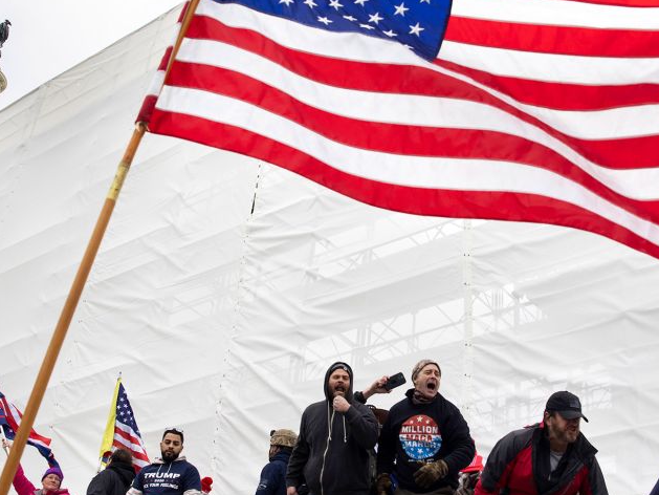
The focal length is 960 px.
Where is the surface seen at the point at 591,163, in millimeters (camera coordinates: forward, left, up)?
(4146, -1139, 367)

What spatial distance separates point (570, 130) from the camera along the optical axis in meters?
4.18

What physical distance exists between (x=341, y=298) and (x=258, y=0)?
152 inches

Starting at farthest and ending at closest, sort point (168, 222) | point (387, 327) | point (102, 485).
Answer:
1. point (168, 222)
2. point (387, 327)
3. point (102, 485)

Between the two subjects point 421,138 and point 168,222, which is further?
point 168,222

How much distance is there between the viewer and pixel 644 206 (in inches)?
158

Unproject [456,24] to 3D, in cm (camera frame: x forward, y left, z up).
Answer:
(429, -57, 100)

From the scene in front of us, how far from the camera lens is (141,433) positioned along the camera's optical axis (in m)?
8.43

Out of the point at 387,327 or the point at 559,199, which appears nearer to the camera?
the point at 559,199

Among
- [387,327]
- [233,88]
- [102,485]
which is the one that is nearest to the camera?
[233,88]

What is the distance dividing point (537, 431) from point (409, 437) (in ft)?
2.59

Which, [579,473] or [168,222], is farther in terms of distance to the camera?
[168,222]

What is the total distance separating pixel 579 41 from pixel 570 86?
0.70 ft

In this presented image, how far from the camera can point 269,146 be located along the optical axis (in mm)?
4014

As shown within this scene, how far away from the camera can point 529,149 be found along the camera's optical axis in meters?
4.17

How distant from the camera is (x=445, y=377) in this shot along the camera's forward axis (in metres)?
6.80

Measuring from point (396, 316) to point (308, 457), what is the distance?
8.31ft

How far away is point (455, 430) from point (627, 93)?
5.85 feet

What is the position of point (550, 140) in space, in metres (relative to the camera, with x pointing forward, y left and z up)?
(4.18, -0.97, 0.47)

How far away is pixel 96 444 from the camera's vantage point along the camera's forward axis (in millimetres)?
8795

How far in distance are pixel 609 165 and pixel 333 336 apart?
393cm

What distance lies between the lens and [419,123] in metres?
4.26

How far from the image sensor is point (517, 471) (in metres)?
4.10
